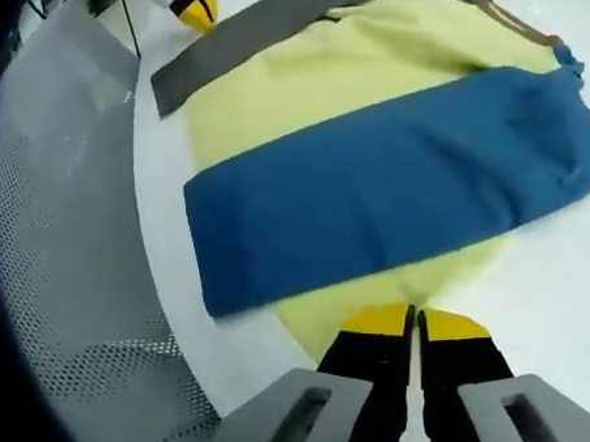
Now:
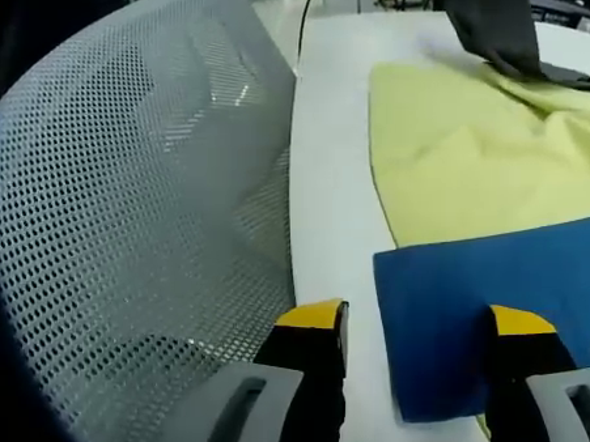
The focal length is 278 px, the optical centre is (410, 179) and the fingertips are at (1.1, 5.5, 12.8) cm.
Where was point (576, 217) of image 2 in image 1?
[364, 105]
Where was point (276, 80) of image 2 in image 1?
[128, 69]
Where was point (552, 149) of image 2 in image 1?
[342, 50]
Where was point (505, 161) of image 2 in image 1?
[295, 72]
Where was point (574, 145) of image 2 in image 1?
[369, 41]
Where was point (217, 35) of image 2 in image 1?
[79, 56]
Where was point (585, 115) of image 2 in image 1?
[377, 11]
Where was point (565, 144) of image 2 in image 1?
[358, 42]
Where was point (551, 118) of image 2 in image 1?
[340, 23]
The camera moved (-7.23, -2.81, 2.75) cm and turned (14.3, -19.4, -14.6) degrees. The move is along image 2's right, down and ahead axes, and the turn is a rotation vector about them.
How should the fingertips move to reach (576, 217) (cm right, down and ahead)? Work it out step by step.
Same point in image 1: (364, 105)
Lens distortion: too large to triangulate
Depth by eye ≈ 16.1 cm
Right of the camera ≈ 11.1 cm
Down from the camera ≈ 2.5 cm
Offset = (right, down, depth) - fingertips = (11.1, 2.5, 16.1) - (1.1, 5.5, 12.8) = (10.0, -3.0, 3.3) cm
If I closed now, would that point be between the fingertips? no
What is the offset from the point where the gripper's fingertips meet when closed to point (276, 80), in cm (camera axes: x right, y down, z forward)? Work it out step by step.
Same point in image 1: (128, 69)
Lens distortion: too large to triangulate
Depth by eye ≈ 25.4 cm
Right of the camera ≈ -14.1 cm
Down from the camera ≈ -10.5 cm
Offset = (right, down, depth) - fingertips = (-14.1, -10.5, 25.4) - (1.1, 5.5, 12.8) = (-15.2, -16.0, 12.6) cm
If I closed now, would that point be between the fingertips? no
